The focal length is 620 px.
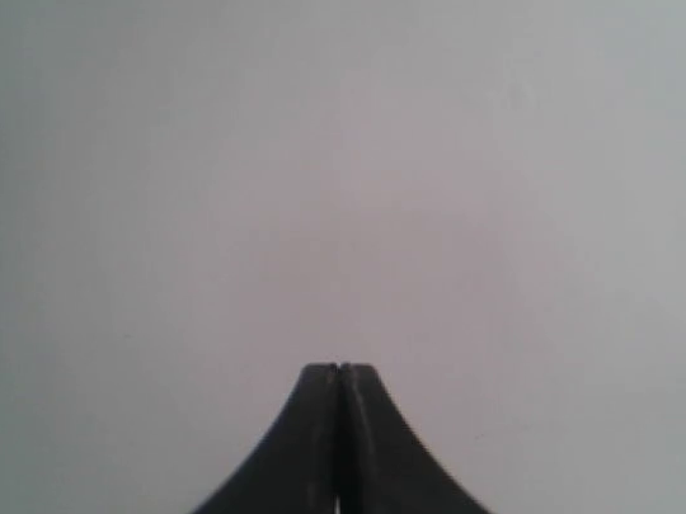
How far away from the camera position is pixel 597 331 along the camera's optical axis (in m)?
0.568

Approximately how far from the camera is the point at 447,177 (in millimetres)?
574

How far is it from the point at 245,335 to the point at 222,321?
2.4 centimetres

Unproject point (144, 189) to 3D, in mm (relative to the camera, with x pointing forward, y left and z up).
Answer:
(563, 179, 61)

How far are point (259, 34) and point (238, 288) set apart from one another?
236 millimetres

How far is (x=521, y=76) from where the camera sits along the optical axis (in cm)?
58.3

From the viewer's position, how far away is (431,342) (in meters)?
0.561

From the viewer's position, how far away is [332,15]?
580 mm

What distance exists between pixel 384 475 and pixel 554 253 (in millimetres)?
525

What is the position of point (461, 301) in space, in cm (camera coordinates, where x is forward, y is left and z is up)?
(56.5, -10.7, -4.0)

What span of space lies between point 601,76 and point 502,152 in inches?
4.64

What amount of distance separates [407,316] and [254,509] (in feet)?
1.616

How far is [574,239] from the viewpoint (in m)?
0.573

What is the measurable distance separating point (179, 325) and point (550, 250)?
340 mm

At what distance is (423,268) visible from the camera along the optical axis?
56.6 cm

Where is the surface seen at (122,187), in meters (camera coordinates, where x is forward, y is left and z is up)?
(0.562, 0.198, 0.063)

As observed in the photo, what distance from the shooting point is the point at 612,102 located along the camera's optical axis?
0.583 metres

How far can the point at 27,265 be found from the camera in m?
0.554
